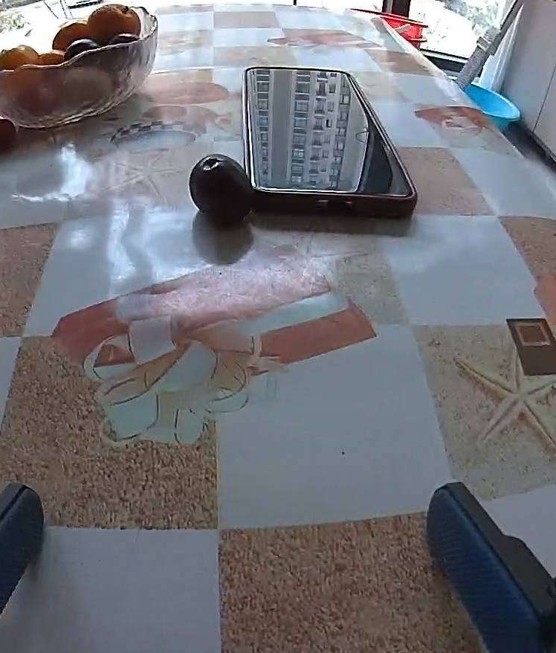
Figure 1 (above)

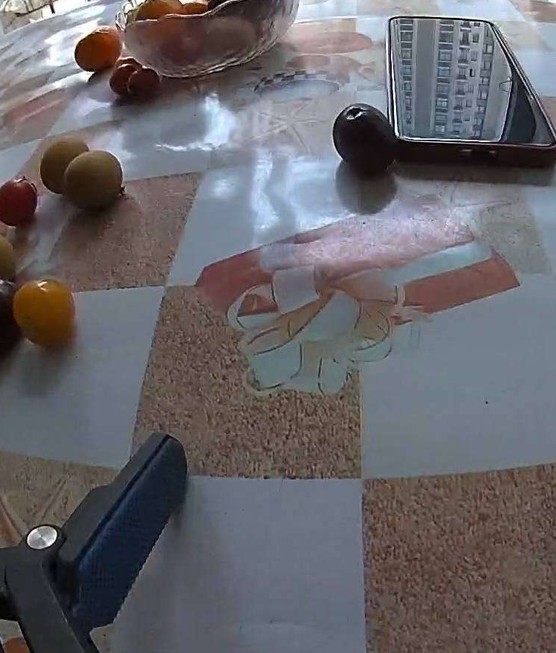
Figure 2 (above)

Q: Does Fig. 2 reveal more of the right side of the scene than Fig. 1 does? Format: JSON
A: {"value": "no"}
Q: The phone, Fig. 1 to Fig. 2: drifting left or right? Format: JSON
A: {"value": "right"}
